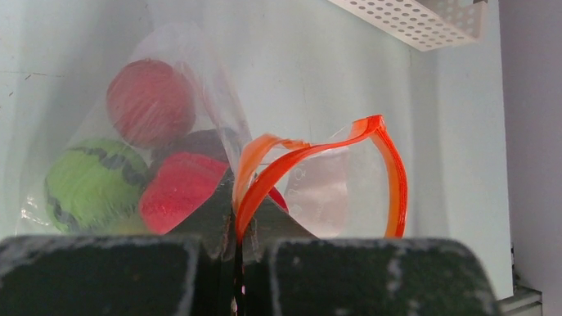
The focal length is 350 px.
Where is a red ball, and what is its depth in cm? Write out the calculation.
Location: (150, 100)
Endpoints: (132, 63), (169, 141)
Size in pixels = sqrt((169 - 132)^2 + (141 - 63)^2) = 86 px
True size: about 8.4 cm
Distance from the camera = focal length * true size / size in pixels = 350 * 8.4 / 86 = 34.2 cm
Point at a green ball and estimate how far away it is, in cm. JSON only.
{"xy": [96, 175], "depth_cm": 30.2}
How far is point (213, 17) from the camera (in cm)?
38.5
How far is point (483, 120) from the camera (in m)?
0.596
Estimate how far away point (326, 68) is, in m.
0.451
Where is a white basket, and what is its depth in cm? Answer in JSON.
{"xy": [407, 3], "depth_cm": 41.6}
